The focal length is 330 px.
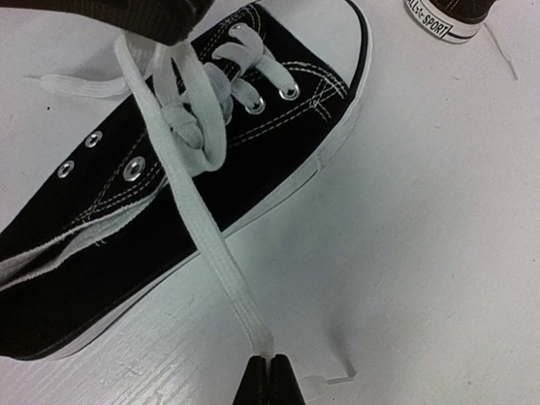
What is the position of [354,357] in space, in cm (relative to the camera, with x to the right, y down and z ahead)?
(4.1, 7.5, 14.7)

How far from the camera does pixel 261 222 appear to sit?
16.0 cm

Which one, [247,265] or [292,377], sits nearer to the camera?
[292,377]

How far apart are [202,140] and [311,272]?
3.29 inches

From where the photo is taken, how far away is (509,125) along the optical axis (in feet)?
0.64

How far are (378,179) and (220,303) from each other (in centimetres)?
10.2

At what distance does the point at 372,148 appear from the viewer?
176 mm

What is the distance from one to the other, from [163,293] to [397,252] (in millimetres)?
117

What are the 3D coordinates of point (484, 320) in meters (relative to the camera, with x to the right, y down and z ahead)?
(0.122, 0.068, 0.156)

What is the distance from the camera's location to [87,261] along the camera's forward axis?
11.0 cm

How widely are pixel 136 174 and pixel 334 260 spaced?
0.326 feet

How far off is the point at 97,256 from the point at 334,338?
11.1 cm

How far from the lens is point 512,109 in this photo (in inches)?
7.83

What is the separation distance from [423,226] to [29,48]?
27.9 centimetres

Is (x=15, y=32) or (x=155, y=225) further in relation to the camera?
(x=15, y=32)

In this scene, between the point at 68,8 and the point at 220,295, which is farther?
the point at 220,295

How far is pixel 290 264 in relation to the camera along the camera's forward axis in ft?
0.51

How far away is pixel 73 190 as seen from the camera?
11.4cm

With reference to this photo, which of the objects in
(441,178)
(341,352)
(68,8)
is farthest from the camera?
(441,178)

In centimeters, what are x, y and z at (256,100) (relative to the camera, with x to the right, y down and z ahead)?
(-0.6, -4.4, 14.0)

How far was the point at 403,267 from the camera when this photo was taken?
16.1cm

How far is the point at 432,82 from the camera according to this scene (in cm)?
19.5

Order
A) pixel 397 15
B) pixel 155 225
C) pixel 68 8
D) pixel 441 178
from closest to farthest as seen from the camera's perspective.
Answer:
pixel 68 8 → pixel 155 225 → pixel 441 178 → pixel 397 15
